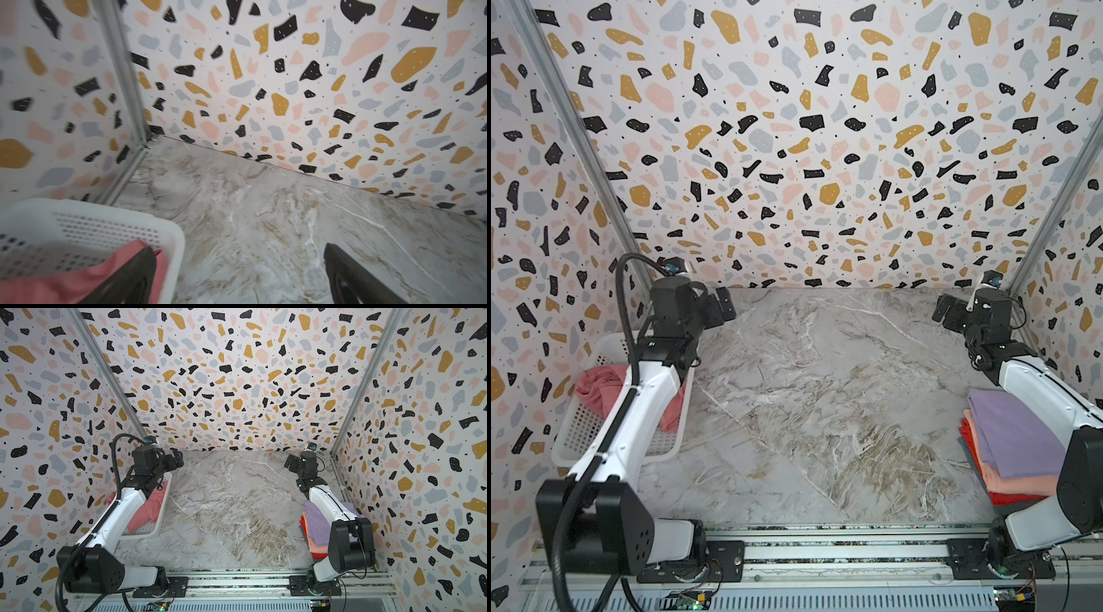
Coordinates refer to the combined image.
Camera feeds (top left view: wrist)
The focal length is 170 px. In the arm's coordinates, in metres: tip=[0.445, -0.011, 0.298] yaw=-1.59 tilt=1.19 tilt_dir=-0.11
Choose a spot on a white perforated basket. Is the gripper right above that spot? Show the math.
White perforated basket: pixel (104, 226)
Spot straight below the gripper: (204, 300)
Gap right in the image ~ -0.178 m
Gap up in the image ~ 0.087 m
Image right, in the arm's axes = (cos(yaw), sin(yaw)) = (cos(-1.59), sin(-1.59)) = (-0.019, -1.000)
Image up, in the arm's axes = (-sin(yaw), cos(yaw)) = (1.000, -0.019)
Move = gap right * image right + gap up * image up = -0.178 * (-0.019, -1.000) + 0.087 * (1.000, -0.019) = (0.090, 0.176) m
New position = tip + move = (0.445, -0.011) + (0.090, 0.176) = (0.535, 0.165) m
Length of the move = sqrt(0.090**2 + 0.176**2) = 0.198 m
Lined up (within 0.02 m)? 0.198 >= 0.02, so no
